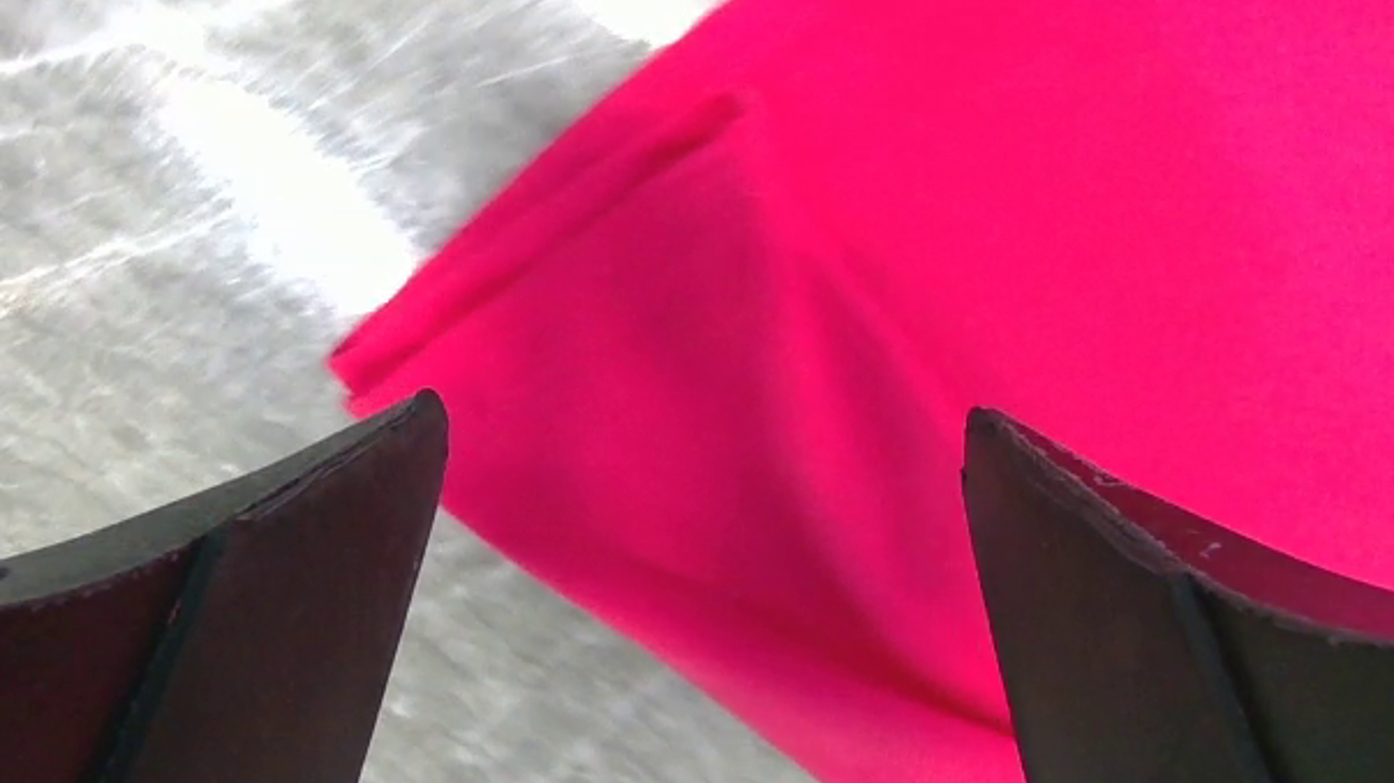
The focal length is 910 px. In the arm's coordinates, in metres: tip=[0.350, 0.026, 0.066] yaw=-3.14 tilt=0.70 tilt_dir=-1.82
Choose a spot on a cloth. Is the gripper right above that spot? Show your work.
Cloth: pixel (1092, 144)
Where the gripper would land: (664, 353)
Offset right in the image ≈ 0.095 m
Offset up in the image ≈ 0.046 m
Image right, in the arm's axes = (cos(yaw), sin(yaw)) = (cos(-3.14), sin(-3.14)) = (-1.000, -0.002)
Image up, in the arm's axes = (-sin(yaw), cos(yaw)) = (0.002, -1.000)
Move = offset right × image right + offset up × image up = 0.095 × (-1.000, -0.002) + 0.046 × (0.002, -1.000) = (-0.095, -0.046) m
Target = tip + move = (0.350, 0.026) + (-0.095, -0.046) = (0.255, -0.020) m
Length of the move = √((-0.095)² + (-0.046)²) = 0.106 m
Lined up (within 0.02 m)? 0.106 ≥ 0.02, so no
